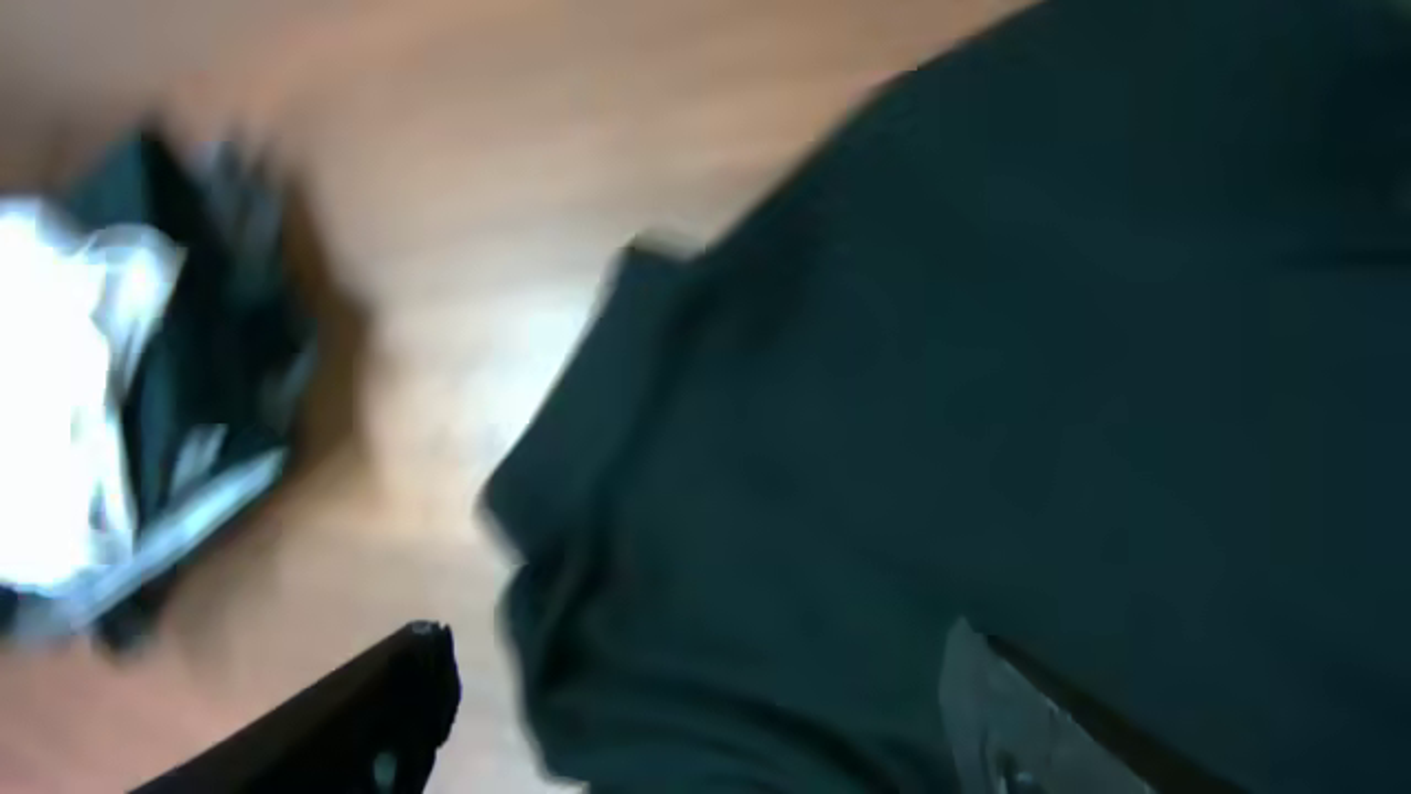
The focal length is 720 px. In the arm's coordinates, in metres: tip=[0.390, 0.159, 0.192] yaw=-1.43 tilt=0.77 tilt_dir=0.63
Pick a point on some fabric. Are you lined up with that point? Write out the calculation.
Fabric: pixel (1006, 398)
Where the gripper would land if lowered straight down: (920, 598)
Error right in the image ≈ 0.037 m
Error up in the image ≈ 0.077 m
Image right, in the arm's axes = (cos(yaw), sin(yaw)) = (cos(-1.43), sin(-1.43)) = (0.140, -0.990)
Image up, in the arm's axes = (-sin(yaw), cos(yaw)) = (0.990, 0.140)
Move = error right × image right + error up × image up = 0.037 × (0.140, -0.990) + 0.077 × (0.990, 0.140) = (0.081, -0.026) m
Target = tip + move = (0.390, 0.159) + (0.081, -0.026) = (0.471, 0.133) m
Distance to move = √(0.081² + (-0.026)²) = 0.085 m
Lined up (within 0.02 m)? 0.085 ≥ 0.02, so no
